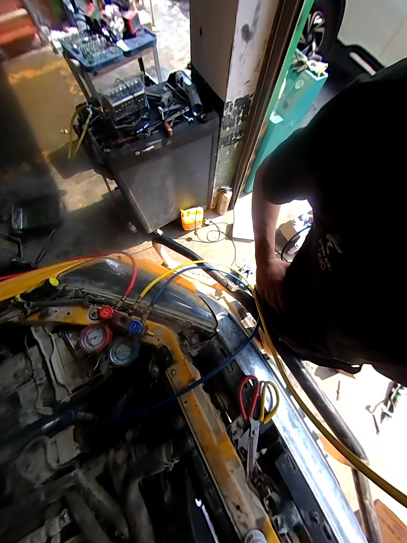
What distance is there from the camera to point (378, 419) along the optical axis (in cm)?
119.8

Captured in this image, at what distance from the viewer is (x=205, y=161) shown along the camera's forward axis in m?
1.09

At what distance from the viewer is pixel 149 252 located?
1.55 m

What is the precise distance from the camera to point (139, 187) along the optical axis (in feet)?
3.28

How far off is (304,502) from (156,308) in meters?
0.60

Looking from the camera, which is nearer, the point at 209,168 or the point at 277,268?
the point at 277,268

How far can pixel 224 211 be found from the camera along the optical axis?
1.56 metres

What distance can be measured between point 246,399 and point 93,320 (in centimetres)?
47.9

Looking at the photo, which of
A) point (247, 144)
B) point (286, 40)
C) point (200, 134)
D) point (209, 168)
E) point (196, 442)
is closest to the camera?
point (196, 442)

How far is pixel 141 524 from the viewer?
37.2 centimetres

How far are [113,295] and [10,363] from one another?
0.967 feet

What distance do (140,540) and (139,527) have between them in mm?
28

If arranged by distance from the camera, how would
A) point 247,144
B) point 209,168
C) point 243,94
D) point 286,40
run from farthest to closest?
point 209,168 → point 247,144 → point 243,94 → point 286,40

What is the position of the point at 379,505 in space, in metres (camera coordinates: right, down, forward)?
(1.153, 1.528, 1.121)

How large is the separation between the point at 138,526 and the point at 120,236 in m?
1.55

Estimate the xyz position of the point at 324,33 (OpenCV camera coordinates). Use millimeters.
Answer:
(648, -1277, 920)

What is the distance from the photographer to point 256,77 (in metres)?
0.67

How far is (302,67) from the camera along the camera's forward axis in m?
0.70

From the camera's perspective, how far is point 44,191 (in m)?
1.53

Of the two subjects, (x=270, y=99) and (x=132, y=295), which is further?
(x=270, y=99)

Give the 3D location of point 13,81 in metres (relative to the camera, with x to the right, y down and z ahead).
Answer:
(-1.241, -1.241, 1.119)

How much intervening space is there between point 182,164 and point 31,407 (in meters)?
1.19

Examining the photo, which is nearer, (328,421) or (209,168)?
(328,421)
